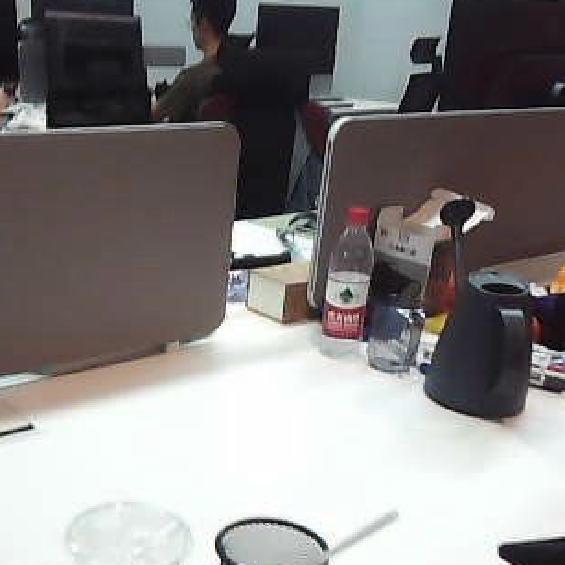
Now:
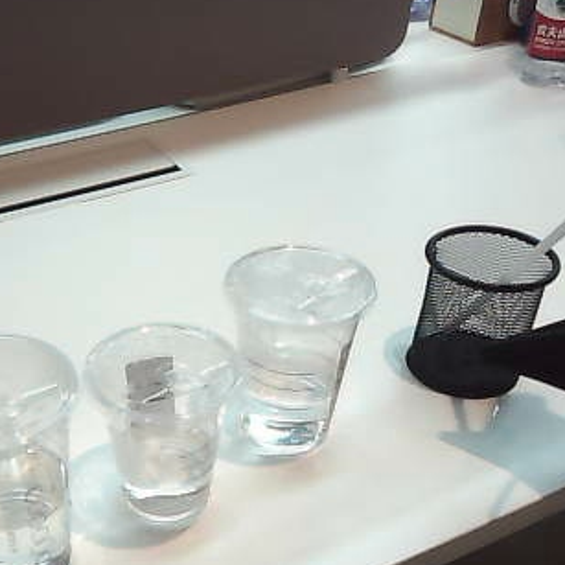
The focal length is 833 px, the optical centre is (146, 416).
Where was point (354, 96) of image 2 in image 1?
[185, 364]
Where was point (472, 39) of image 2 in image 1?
[280, 318]
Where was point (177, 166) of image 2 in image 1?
[31, 425]
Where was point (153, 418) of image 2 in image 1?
out of view
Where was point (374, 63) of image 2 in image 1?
[200, 338]
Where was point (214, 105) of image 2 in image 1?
[65, 372]
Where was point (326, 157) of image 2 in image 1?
[161, 417]
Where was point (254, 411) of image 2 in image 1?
out of view
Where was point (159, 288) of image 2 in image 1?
[12, 536]
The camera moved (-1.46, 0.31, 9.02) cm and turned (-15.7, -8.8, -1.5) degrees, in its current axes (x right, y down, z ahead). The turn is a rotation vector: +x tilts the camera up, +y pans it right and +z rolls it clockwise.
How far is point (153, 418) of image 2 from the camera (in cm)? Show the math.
Same point in image 1: out of view, so can't triangulate
Estimated depth ≈ 46.9 cm
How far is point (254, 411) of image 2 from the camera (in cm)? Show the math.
Same point in image 1: out of view, so can't triangulate
Estimated depth ≈ 57.6 cm
